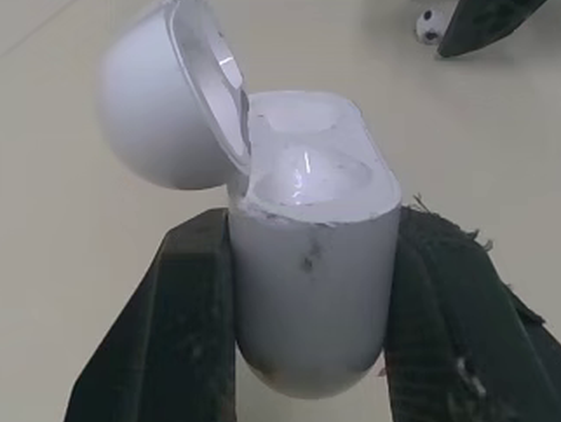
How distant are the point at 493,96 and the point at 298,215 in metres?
0.225

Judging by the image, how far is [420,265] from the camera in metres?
0.077

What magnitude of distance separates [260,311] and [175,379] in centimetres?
1.9

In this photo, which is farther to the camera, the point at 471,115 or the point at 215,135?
the point at 471,115

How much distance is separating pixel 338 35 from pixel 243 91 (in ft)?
0.825

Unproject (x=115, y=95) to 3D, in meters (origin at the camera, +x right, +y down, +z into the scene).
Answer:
(-0.019, -0.014, 0.080)

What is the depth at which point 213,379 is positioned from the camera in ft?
0.211

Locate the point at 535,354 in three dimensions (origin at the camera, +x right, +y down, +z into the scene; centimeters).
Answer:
(2.4, 1.4, 6.7)

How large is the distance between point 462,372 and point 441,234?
0.021 m

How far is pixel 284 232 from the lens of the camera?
0.076 m

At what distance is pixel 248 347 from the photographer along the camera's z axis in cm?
8.6

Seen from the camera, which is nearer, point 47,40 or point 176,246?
point 176,246

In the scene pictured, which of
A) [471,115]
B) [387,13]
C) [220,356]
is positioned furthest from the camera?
[387,13]

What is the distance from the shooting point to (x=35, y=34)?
0.372 meters

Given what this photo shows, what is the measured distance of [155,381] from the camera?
64 mm

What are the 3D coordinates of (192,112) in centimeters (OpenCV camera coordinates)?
(-1.0, -1.1, 7.9)

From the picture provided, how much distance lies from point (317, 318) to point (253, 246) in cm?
1.1

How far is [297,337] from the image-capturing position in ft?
0.267

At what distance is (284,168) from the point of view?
0.265 ft

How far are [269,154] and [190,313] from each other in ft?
0.075

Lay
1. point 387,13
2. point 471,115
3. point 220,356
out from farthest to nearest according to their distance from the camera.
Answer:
1. point 387,13
2. point 471,115
3. point 220,356

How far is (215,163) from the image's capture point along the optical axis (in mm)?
83
